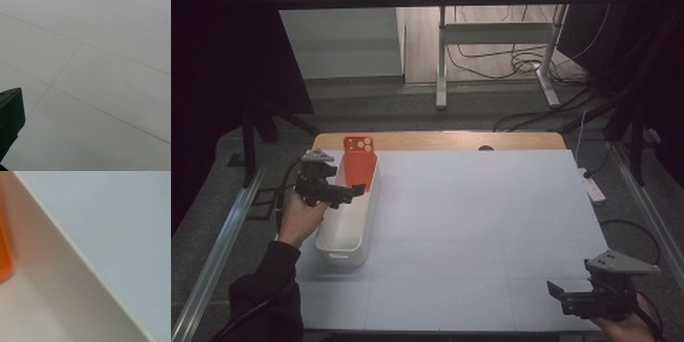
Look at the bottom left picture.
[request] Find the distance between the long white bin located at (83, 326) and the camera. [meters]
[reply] Somewhere near 0.19 meters.
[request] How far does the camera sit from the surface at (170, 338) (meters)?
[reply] Approximately 0.24 meters.
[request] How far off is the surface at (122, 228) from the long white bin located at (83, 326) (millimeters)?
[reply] ~138 millimeters
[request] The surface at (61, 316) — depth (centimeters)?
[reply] That's 22 centimeters.
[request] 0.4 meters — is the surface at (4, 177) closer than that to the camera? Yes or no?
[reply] yes
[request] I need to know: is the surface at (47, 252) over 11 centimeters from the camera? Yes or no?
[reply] yes
